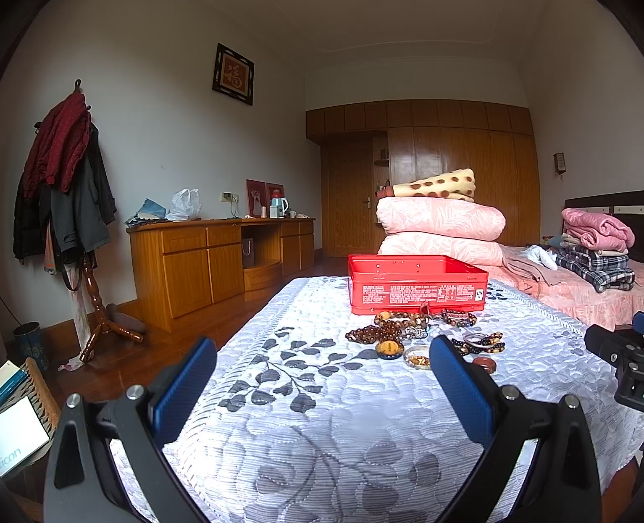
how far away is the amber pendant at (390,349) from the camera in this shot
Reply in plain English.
Roughly 0.27 meters from the viewpoint.
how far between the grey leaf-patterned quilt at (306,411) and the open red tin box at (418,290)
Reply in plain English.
roughly 0.27 meters
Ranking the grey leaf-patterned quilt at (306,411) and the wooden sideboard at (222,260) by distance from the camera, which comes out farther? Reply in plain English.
The wooden sideboard is the farther one.
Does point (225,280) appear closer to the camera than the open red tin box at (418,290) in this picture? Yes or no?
no
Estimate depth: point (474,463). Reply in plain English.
Depth: 0.10 meters.
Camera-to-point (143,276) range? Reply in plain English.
Looks like 1.46 meters.
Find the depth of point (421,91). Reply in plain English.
Maybe 3.06 meters.
